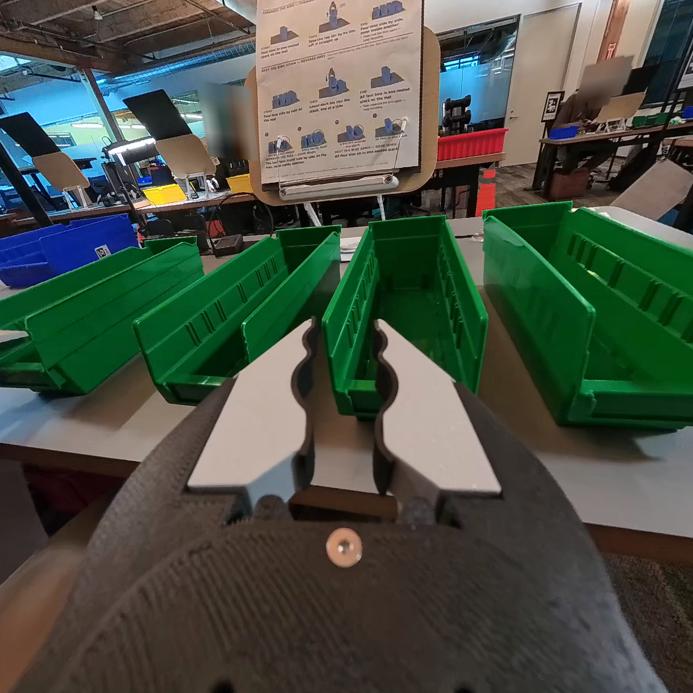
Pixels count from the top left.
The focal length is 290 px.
Operator: please estimate depth for pixel (x=419, y=30)
(in centimeters) Roughly is fine.
Robot: 45 centimetres
Operator: please estimate depth for pixel (x=568, y=245)
(in centimeters) Roughly is fine.
Robot: 35 centimetres
Operator: please estimate depth for pixel (x=100, y=476)
(in centimeters) Roughly is fine.
Robot: 85 centimetres
Operator: please estimate depth for pixel (x=364, y=475)
(in centimeters) Roughly is fine.
Robot: 21 centimetres
Operator: please estimate depth for pixel (x=495, y=321)
(in centimeters) Roughly is fine.
Robot: 35 centimetres
Operator: please estimate depth for pixel (x=170, y=428)
(in centimeters) Roughly is fine.
Robot: 27 centimetres
Operator: Need depth of pixel (x=34, y=227) from the camera. (in centimeters) Roughly is fine.
Robot: 241 centimetres
